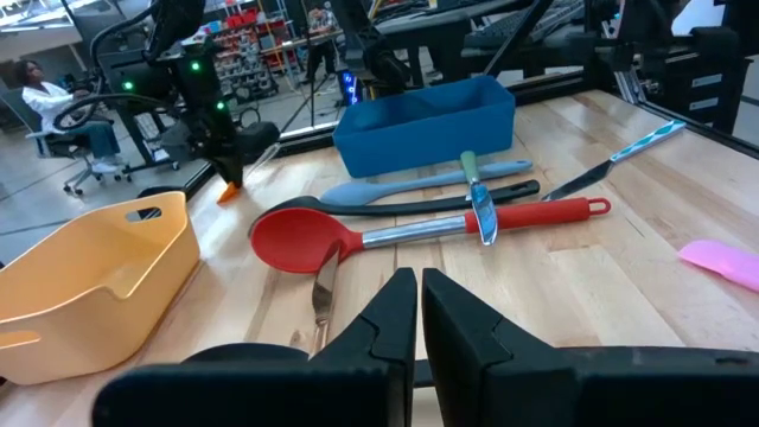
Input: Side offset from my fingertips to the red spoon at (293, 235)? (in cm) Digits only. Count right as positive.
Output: -10.0
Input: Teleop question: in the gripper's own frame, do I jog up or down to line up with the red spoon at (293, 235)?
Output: down
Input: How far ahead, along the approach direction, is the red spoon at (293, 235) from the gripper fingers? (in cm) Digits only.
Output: 25.6
